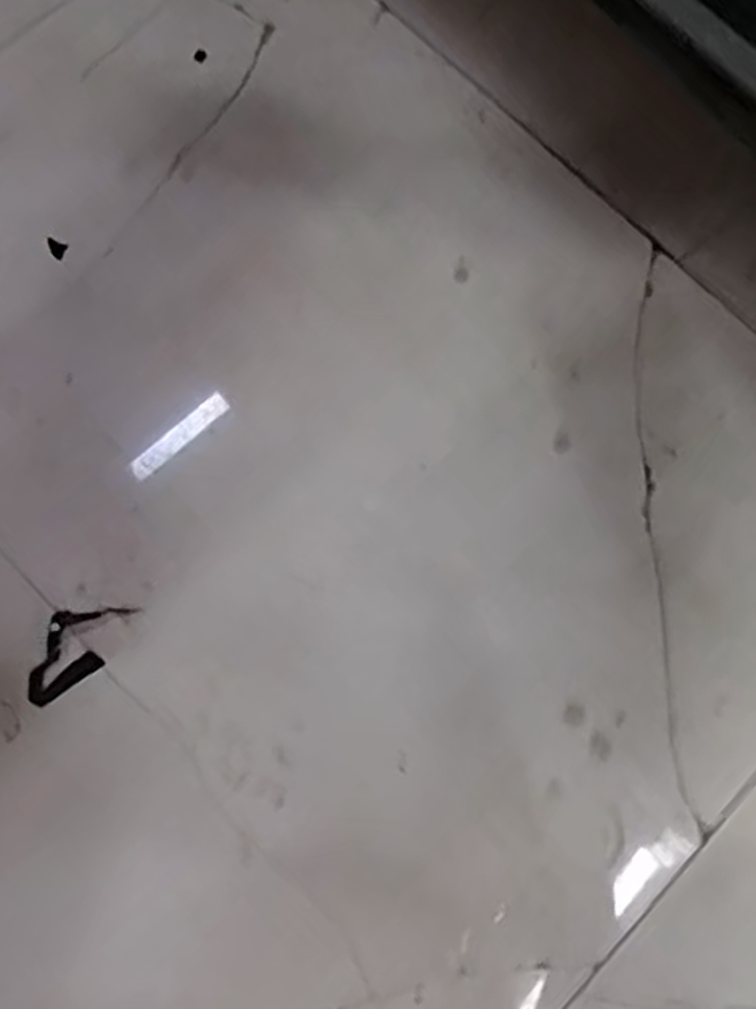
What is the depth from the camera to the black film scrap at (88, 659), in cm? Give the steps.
Edges: (106, 606), (39, 708)
Physical size across the view ≈ 6.2 cm
Size in pixels = √((106 − 39)² + (708 − 606)²) = 122 px
Focal length ≈ 920 px
Distance from the camera = focal length × physical size ÷ size in pixels = 920 × 6.2 ÷ 122 = 46.8 cm
